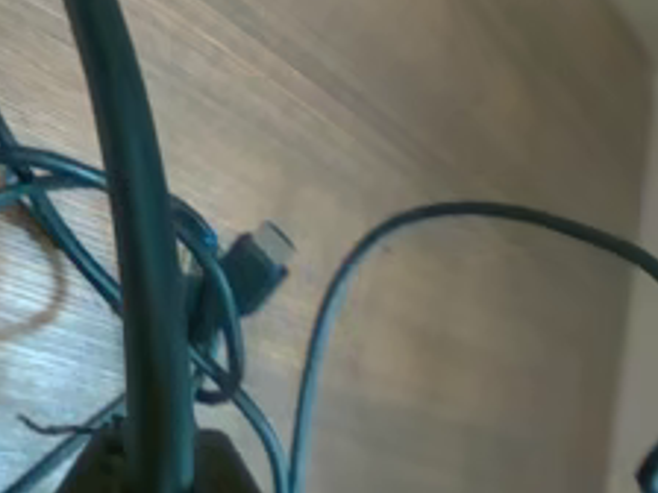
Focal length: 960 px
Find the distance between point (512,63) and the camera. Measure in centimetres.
71.5 cm
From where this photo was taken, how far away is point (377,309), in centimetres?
57.9 cm
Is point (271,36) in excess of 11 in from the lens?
Yes
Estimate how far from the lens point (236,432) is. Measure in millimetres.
472 mm
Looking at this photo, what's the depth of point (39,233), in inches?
14.1 in
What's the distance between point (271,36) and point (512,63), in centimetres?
29.3 cm
